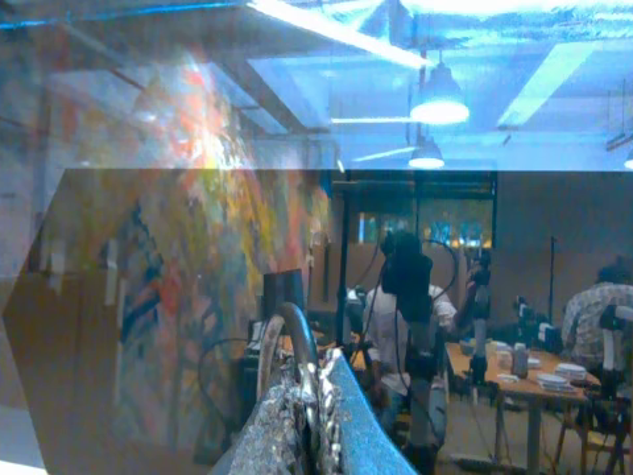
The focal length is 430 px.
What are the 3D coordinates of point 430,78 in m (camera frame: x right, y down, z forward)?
(0.149, -0.208, 0.562)

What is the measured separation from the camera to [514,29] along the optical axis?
52.4cm

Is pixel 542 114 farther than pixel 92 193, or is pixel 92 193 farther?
pixel 92 193

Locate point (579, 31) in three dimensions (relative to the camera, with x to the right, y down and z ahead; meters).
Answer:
(0.313, -0.246, 0.513)

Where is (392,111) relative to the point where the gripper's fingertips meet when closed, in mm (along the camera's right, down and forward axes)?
(105, -204, 484)

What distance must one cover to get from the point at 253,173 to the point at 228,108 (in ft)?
0.346

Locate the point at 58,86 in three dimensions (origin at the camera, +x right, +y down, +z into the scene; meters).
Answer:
(-0.396, -0.232, 0.638)

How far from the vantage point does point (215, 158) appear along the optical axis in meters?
0.623

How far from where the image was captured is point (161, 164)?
0.629 meters

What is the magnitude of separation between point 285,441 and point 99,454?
27.40 inches

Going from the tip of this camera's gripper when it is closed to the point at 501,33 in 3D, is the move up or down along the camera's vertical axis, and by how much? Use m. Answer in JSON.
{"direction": "up", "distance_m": 0.285}

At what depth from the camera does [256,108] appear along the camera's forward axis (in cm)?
61.2

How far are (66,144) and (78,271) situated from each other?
19.5 centimetres

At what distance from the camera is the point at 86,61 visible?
0.633 m

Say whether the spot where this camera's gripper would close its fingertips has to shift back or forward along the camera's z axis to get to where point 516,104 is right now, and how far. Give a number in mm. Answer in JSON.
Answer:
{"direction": "forward", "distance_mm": 454}

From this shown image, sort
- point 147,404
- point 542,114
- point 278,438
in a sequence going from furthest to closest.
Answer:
point 147,404, point 542,114, point 278,438

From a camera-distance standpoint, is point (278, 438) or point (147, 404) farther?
point (147, 404)

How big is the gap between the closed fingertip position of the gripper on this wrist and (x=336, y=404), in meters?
0.022

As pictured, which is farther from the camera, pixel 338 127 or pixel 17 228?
pixel 17 228

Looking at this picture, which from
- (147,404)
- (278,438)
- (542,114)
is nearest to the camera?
(278,438)

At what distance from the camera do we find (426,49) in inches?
21.62

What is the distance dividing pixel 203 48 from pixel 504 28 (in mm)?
403

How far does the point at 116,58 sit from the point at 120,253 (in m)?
0.294

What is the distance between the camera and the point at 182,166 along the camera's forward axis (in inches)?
24.66

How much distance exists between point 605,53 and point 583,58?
0.082 ft

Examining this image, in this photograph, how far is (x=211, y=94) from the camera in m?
0.619

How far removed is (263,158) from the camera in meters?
0.614
